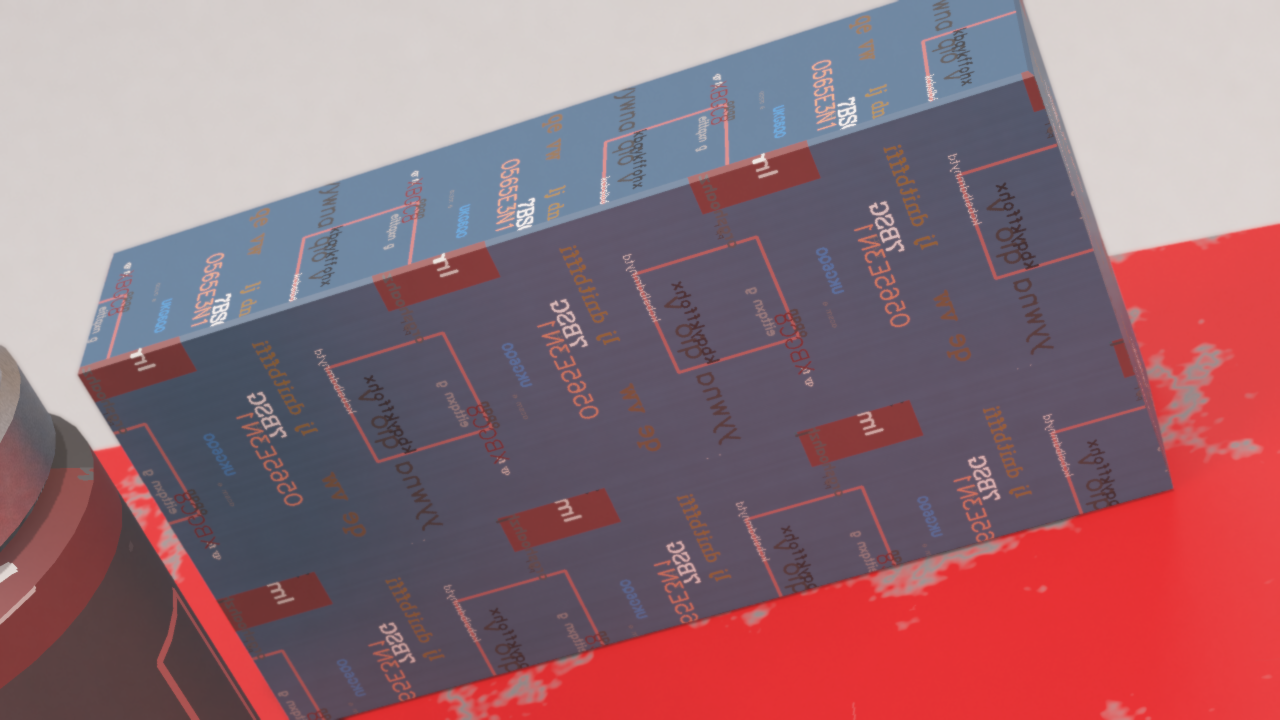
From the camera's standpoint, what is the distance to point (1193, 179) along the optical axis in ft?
5.38

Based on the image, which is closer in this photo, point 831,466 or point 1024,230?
point 1024,230

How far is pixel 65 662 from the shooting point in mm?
400

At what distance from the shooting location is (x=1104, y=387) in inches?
18.85

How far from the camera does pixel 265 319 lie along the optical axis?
472 millimetres

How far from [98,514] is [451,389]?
0.288ft

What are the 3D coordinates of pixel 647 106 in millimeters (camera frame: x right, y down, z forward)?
(1, -44, 478)

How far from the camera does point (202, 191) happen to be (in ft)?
6.87

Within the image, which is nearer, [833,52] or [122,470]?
[833,52]

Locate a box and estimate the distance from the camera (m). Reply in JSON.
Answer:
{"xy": [635, 360], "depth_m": 0.476}

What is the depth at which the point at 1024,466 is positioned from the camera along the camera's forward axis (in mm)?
489

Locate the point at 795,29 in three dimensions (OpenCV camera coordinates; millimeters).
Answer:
(110, -234, 1957)

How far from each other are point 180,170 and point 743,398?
1.70 metres

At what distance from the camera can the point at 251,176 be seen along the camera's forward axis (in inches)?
82.06

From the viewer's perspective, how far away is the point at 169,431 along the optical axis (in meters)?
0.49

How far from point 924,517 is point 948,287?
0.165ft

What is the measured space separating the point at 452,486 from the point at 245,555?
0.137 feet
